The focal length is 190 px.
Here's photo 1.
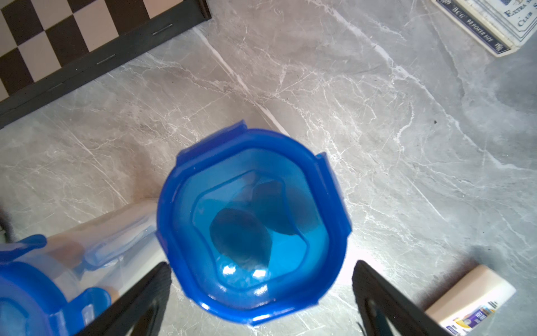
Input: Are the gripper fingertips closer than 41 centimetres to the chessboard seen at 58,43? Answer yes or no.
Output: yes
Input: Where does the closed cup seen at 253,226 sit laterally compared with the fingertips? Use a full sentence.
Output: The arm's lateral step to align the jaws with the closed cup seen at 253,226 is 0.4 centimetres left.
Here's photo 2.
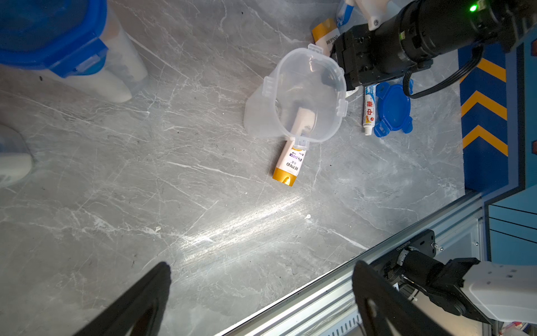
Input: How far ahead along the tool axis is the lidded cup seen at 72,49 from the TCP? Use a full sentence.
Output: The gripper's remaining advance to be level with the lidded cup seen at 72,49 is 6.9 centimetres.
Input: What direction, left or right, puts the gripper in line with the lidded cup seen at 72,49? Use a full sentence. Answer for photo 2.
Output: The lidded cup seen at 72,49 lies to the gripper's left.
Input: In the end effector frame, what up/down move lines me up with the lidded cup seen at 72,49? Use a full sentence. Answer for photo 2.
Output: On the wrist cam picture, the lidded cup seen at 72,49 is away from where the fingers aim, vertically, by 9.5 centimetres up.
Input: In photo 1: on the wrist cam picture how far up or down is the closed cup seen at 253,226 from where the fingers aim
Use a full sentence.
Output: The up/down move of the end effector in its own frame that lines it up with the closed cup seen at 253,226 is 2.7 centimetres up.
